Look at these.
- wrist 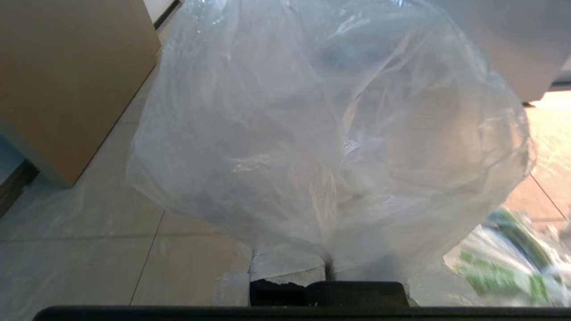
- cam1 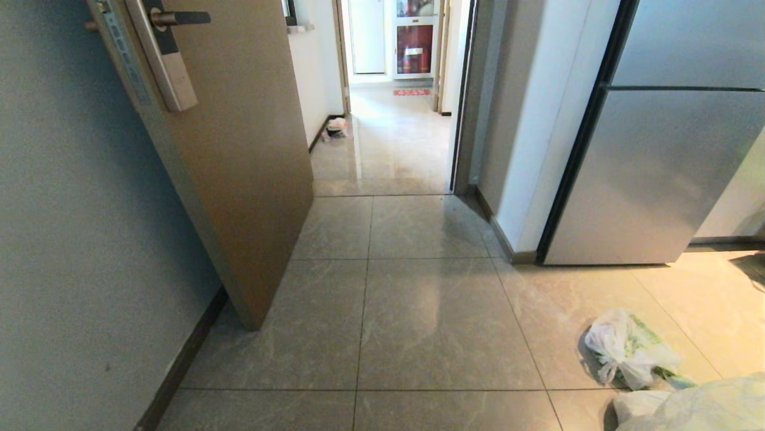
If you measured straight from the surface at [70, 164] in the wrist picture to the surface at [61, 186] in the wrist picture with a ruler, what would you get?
Around 8.5 centimeters, point to point.
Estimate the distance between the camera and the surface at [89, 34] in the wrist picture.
About 117.1 centimeters from the camera.
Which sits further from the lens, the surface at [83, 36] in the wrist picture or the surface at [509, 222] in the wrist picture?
The surface at [83, 36] in the wrist picture is further.
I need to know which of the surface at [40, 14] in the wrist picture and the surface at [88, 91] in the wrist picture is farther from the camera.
It would be the surface at [88, 91] in the wrist picture.
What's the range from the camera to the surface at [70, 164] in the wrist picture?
103.4 centimeters or so.
